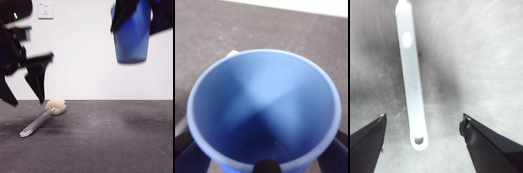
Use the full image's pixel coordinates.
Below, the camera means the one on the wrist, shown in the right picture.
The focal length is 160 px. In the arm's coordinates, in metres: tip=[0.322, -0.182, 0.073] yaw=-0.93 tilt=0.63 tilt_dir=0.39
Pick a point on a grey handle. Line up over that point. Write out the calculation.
Grey handle: pixel (412, 82)
Spot straight below the gripper: (415, 122)
Offset right in the picture ~ -0.005 m
Offset up in the picture ~ 0.046 m
Picture right, in the arm's axes = (cos(yaw), sin(yaw)) = (cos(-0.93), sin(-0.93)) = (0.598, -0.802)
Picture up, in the arm's axes = (-sin(yaw), cos(yaw)) = (0.802, 0.598)
Move = offset right * picture right + offset up * picture up = -0.005 * (0.598, -0.802) + 0.046 * (0.802, 0.598) = (0.034, 0.032) m
Target = tip + move = (0.322, -0.182) + (0.034, 0.032) = (0.356, -0.150) m
Length of the move = sqrt(0.034**2 + 0.032**2) = 0.047 m
Lined up already (within 0.02 m)? 0.047 >= 0.02, so no
